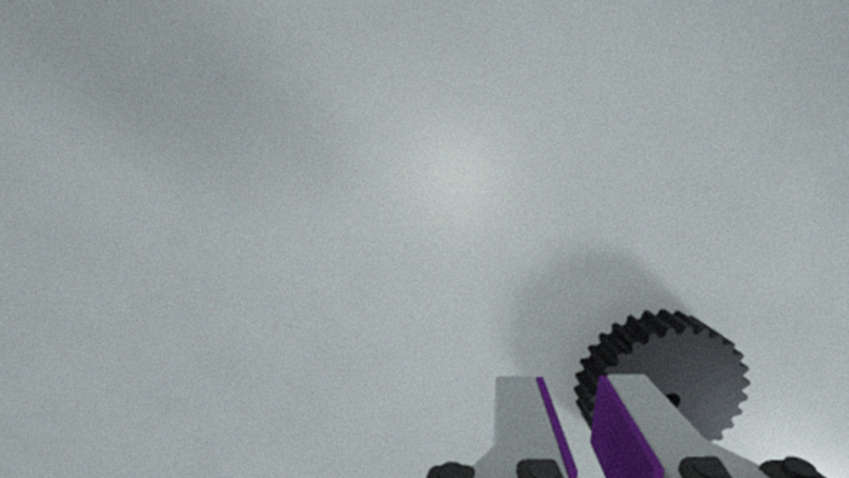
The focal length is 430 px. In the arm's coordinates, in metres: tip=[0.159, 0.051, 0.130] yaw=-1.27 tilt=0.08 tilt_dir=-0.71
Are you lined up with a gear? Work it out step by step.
Gear: pixel (672, 367)
Where the gripper would land: (527, 337)
Offset right in the image ≈ 0.043 m
Offset up in the image ≈ -0.004 m
Image right, in the arm's axes = (cos(yaw), sin(yaw)) = (cos(-1.27), sin(-1.27)) = (0.296, -0.955)
Image up, in the arm's axes = (-sin(yaw), cos(yaw)) = (0.955, 0.296)
Move = offset right × image right + offset up × image up = 0.043 × (0.296, -0.955) + (-0.004) × (0.955, 0.296) = (0.009, -0.042) m
Target = tip + move = (0.159, 0.051) + (0.009, -0.042) = (0.168, 0.009) m
Length of the move = √(0.009² + (-0.042)²) = 0.043 m
Lined up (within 0.02 m)? 0.043 ≥ 0.02, so no
